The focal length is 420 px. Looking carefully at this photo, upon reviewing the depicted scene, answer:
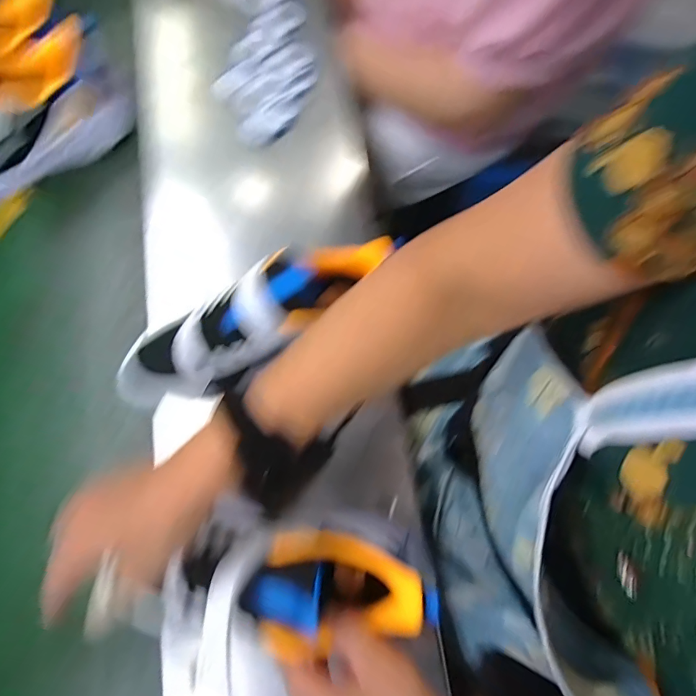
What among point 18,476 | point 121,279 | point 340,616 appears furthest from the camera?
point 121,279

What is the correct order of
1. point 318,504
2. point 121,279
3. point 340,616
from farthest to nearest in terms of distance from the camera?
point 121,279 → point 318,504 → point 340,616

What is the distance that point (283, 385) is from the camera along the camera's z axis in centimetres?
24.4

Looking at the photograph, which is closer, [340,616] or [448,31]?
[340,616]

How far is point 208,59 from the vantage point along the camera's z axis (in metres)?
0.533

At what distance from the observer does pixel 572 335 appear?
23.6 centimetres

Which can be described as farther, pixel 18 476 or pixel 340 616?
pixel 18 476

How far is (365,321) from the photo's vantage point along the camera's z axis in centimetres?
24.8

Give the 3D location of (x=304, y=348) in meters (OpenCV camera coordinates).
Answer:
(-0.025, 0.001, 0.247)

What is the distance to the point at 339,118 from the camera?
517 mm

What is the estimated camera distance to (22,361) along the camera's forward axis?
0.683 m

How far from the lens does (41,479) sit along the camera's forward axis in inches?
24.68

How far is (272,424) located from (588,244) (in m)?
0.178

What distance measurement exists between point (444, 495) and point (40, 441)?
0.615 m

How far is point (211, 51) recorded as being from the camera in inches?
21.16

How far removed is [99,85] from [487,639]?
674mm

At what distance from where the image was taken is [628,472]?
0.167 metres

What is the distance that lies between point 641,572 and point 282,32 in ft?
2.055

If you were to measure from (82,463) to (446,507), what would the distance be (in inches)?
22.57

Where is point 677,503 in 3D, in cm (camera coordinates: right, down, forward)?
(12.0, 5.6, 15.3)

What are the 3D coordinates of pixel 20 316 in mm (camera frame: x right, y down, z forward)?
(-546, -53, 703)

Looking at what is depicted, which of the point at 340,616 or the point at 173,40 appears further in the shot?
the point at 173,40

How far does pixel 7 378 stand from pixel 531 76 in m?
0.814
